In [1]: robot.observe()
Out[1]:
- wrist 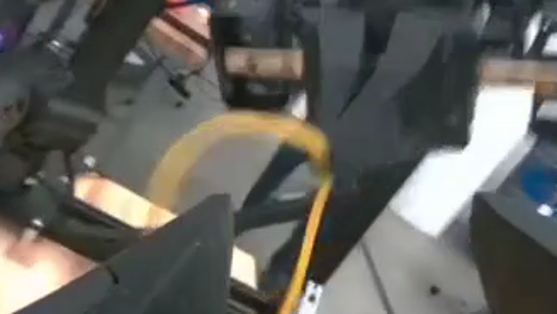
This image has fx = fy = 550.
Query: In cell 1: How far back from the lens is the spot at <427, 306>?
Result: 334.2 cm
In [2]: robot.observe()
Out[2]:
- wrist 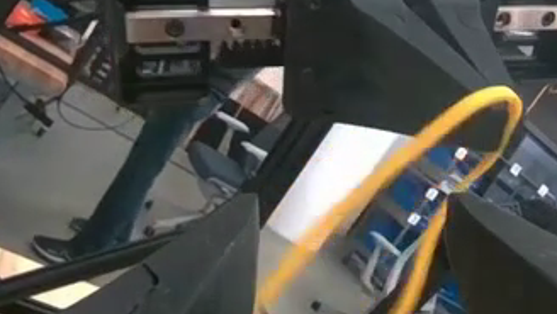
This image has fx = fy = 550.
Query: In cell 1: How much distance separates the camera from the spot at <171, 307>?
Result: 7.3 cm
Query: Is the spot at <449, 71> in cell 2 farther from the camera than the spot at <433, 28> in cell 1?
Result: no
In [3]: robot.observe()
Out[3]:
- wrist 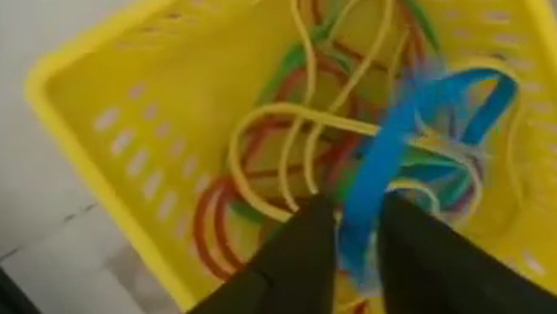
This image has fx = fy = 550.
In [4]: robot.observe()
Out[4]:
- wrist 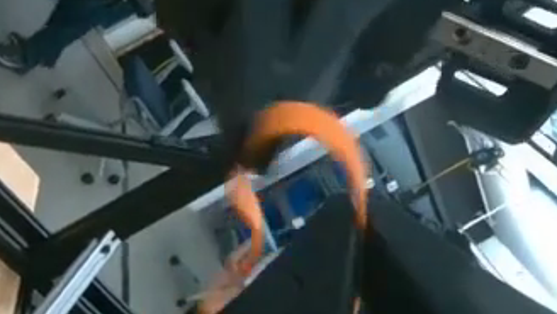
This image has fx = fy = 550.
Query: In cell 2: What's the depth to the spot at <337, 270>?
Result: 440.7 cm
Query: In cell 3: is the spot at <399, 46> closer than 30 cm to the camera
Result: yes
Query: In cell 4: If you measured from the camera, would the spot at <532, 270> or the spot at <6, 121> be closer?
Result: the spot at <6, 121>
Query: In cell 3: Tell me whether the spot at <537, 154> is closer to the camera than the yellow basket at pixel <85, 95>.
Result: no
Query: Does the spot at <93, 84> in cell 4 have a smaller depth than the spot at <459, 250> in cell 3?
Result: no
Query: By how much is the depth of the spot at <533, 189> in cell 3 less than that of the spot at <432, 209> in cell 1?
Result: 425.2 cm
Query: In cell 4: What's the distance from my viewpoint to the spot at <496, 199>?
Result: 451.7 cm
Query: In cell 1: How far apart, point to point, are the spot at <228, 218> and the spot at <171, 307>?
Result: 2.8 cm
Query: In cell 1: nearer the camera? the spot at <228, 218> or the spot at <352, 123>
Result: the spot at <228, 218>
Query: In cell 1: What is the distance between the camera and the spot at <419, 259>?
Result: 399.7 cm
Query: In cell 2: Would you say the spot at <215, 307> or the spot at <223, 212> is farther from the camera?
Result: the spot at <223, 212>
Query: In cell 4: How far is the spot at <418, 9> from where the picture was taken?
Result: 15.2 cm
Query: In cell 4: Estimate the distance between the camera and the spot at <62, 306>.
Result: 56.2 cm
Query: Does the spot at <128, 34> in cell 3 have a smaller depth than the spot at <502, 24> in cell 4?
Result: yes
